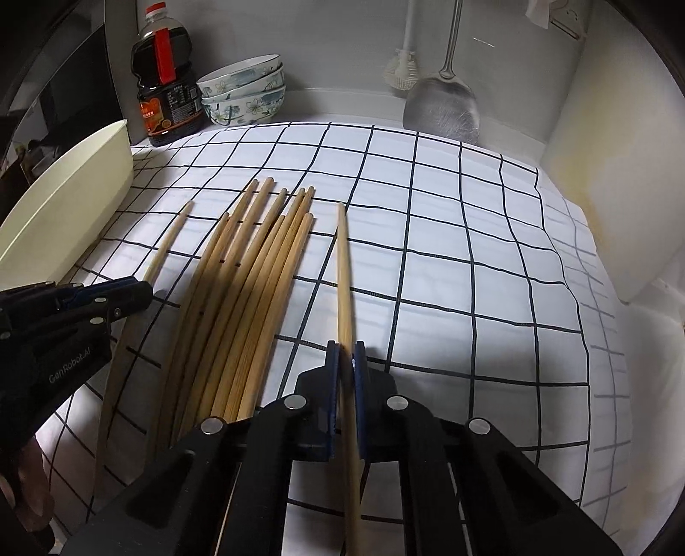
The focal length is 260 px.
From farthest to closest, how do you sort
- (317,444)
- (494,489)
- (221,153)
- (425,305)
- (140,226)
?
(221,153), (140,226), (425,305), (317,444), (494,489)

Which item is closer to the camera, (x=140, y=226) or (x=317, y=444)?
(x=317, y=444)

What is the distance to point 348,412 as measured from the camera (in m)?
0.11

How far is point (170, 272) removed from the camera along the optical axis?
155 millimetres

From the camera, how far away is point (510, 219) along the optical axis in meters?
0.20

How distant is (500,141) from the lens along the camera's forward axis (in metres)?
0.31

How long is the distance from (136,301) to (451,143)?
0.986 ft

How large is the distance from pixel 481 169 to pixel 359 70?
23.2 centimetres

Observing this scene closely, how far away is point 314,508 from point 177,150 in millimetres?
378

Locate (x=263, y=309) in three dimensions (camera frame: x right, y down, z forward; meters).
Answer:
(-0.044, 0.010, 0.138)

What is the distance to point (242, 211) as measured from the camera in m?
0.19

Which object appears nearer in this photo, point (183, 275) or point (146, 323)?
point (146, 323)

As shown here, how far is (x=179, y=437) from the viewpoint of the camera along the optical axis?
0.10 m

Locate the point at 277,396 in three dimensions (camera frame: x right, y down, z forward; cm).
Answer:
(-3.2, 5.0, 11.5)

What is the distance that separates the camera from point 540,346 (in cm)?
12.9

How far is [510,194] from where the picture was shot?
212 millimetres

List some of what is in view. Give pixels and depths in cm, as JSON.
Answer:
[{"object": "stick", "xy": [167, 244], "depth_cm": 17.0}]

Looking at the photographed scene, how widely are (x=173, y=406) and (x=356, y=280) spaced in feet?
0.41
